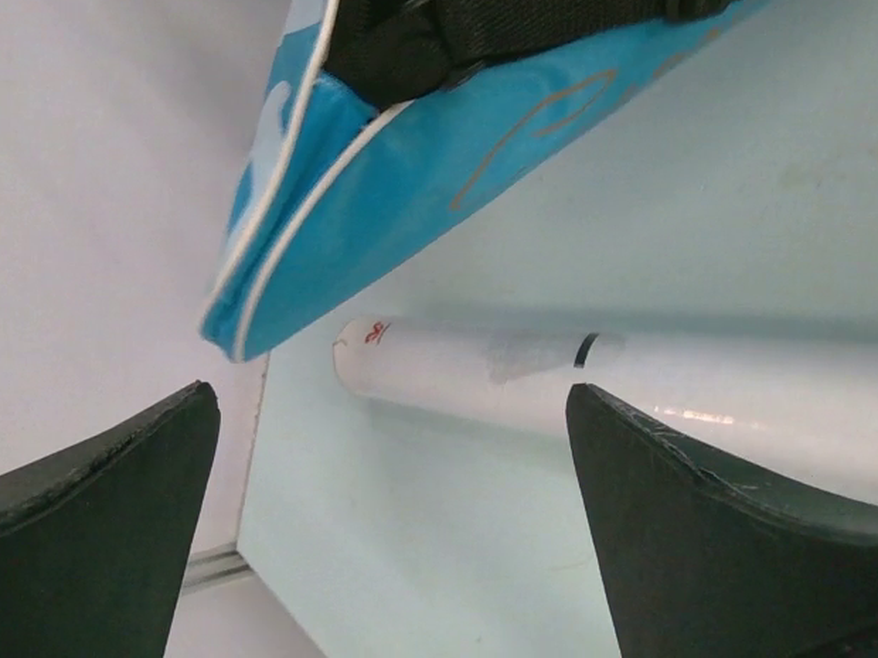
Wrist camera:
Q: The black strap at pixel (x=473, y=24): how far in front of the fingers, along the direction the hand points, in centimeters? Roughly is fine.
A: 8 cm
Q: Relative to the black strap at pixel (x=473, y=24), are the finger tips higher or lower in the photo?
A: Lower
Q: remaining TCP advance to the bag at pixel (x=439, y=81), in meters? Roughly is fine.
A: 0.07 m
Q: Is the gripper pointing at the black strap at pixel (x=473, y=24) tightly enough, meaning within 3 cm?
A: No
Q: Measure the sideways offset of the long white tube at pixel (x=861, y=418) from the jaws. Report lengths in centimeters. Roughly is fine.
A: Right 19 cm
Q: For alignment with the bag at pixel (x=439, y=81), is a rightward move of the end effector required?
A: Yes
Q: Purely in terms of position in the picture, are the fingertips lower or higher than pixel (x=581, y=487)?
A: Higher
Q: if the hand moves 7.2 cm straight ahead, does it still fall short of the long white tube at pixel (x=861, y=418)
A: No
